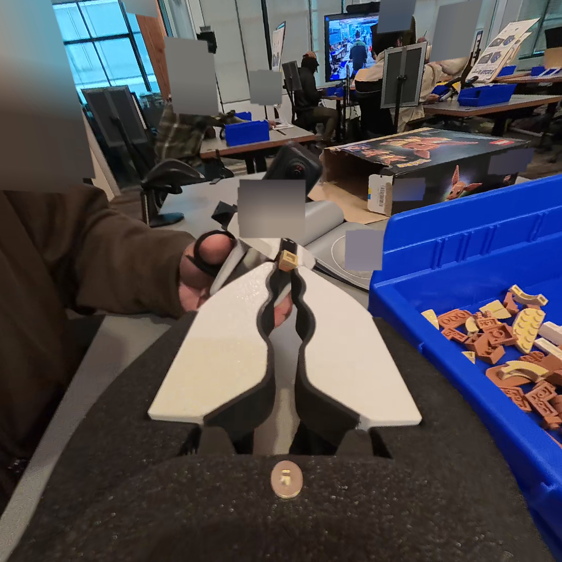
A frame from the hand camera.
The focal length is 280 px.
[request] What's the spatial distance between the surface at (x=144, y=403) and the surface at (x=107, y=138) in inches? Reply in plain English.
[reply] Close to 85.5 inches.
[request] Range to the surface at (x=239, y=136) in inches? Reply in plain English.
[reply] I'd estimate 71.1 inches.
[request] Is the surface at (x=123, y=379) nearer the camera than the surface at (x=107, y=138), or is it the reverse? Reply in plain English.
[reply] The closer one is the surface at (x=123, y=379).
[request] Find the distance between the surface at (x=552, y=394) and the camera. (Unit: inches) Reply in plain English.
[reply] About 6.5 inches from the camera.
[request] Any idea how far the surface at (x=239, y=136) is from the surface at (x=412, y=386) in inches? Reply in plain English.
[reply] I get 78.9 inches.
[request] Guess how far the surface at (x=144, y=403) is from the lens. (Unit: inches) Reply in plain English.
[reply] The camera is 2.6 inches from the surface at (x=144, y=403).
[request] What's the depth to the surface at (x=412, y=386) in inches? Reply in plain English.
[reply] I'd say 2.8 inches.
[request] If I'm looking through this camera, how far away is the surface at (x=305, y=388) in inches? Reply in plain English.
[reply] Somewhere near 2.8 inches.
